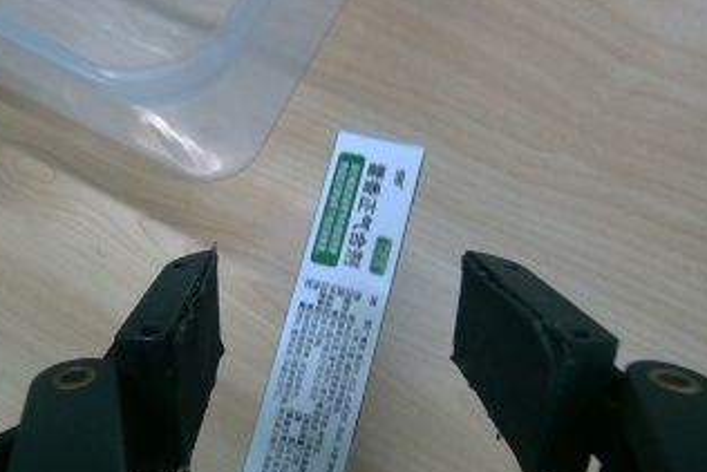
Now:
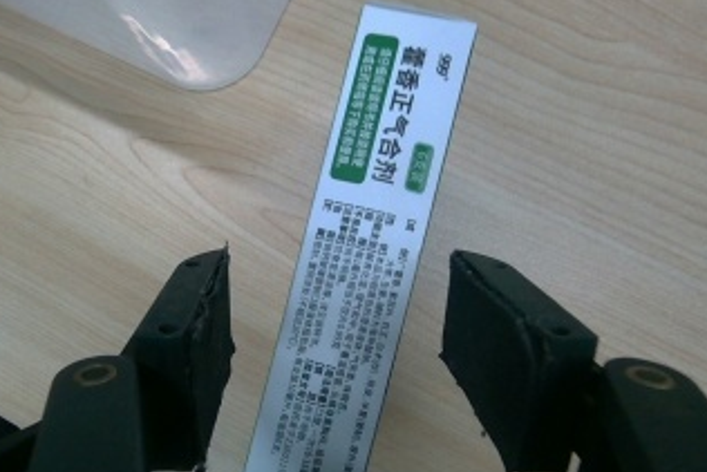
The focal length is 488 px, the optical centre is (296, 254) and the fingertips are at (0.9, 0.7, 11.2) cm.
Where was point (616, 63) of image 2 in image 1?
[553, 169]
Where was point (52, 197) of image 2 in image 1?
[68, 267]
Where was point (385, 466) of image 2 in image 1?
out of view
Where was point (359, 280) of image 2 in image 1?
[332, 344]
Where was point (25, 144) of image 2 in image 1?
[48, 219]
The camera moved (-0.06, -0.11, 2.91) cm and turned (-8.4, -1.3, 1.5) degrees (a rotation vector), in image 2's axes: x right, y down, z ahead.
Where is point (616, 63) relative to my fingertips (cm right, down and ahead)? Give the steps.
In image 1: (553, 169)
Lens distortion: small
Without the rotation = (553, 169) rotated by (8.4, 1.3, -1.5) degrees = (574, 84)
Disparity in x = 574 − 616 = -42 px
Pixels from centre = 574 − 296 = 278 px
Depth = (focal length × move right − pixels from centre × move ahead) / disparity = (488 × (-0.06) − 278 × 2.91) / (-42) = (-29.28 − 808.98) / (-42) = -838.26 / (-42) = 20.0 cm
Right of the camera ≈ 13.3 cm
Down from the camera ≈ -7.9 cm
Offset = (right, down, depth) − fingertips = (13.3, -7.9, 20.0) − (0.9, 0.7, 11.2) = (12.4, -8.6, 8.8) cm
Between the fingers? no
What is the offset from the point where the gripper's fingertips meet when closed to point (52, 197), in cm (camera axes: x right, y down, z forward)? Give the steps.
In image 1: (68, 267)
Lens distortion: small
Without the rotation = (68, 267) rotated by (8.4, 1.3, -1.5) degrees = (80, 201)
Disparity in x = 80 − 52 = 28 px
Pixels from centre = 80 − 296 = -216 px
Depth = (focal length × move right − pixels from centre × move ahead) / disparity = (488 × (-0.06) − (-216) × 2.91) / 28 = (-29.28 − (-628.56)) / 28 = 599.28 / 28 = 21.4 cm
Right of the camera = (x − centre x) × depth / focal length = (52 − 296) × 21.4 / 488 = -10.7 cm
Down from the camera = (y − centre y) × depth / focal length = (197 − 254) × 21.4 / 488 = -2.5 cm
Offset = (right, down, depth) − fingertips = (-10.7, -2.5, 21.4) − (0.9, 0.7, 11.2) = (-11.6, -3.2, 10.2) cm
Between the fingers? no
